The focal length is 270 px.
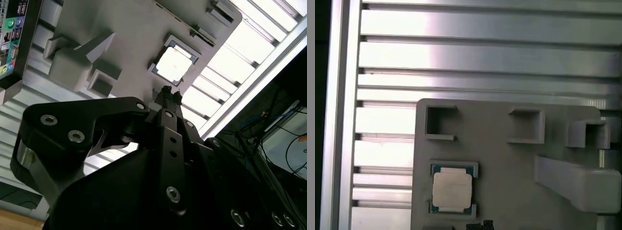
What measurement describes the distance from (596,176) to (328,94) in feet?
0.989

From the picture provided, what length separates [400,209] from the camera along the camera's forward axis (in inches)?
12.29

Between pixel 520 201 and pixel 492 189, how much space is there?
3.5 centimetres

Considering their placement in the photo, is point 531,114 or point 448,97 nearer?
point 531,114

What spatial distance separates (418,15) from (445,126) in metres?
0.141

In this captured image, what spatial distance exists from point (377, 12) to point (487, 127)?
195 millimetres

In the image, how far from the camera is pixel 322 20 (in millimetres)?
1173

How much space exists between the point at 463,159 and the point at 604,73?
20.1cm

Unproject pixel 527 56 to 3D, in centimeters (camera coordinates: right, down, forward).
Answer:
(7.2, -7.0, 33.0)

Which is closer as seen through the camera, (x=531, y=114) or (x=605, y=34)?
(x=531, y=114)

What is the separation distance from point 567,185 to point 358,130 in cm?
24.2

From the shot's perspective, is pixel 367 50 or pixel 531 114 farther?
pixel 367 50

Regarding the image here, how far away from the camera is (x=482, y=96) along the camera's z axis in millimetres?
326

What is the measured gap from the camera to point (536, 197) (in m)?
0.309

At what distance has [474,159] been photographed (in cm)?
31.2

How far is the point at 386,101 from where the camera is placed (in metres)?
0.325

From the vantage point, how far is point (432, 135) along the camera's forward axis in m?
0.274

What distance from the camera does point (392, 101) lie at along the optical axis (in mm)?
324

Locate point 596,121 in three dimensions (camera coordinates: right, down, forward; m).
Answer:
(0.133, 0.007, 0.279)

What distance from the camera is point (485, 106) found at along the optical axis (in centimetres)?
31.8

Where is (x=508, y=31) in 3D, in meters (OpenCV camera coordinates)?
(0.048, -0.101, 0.332)
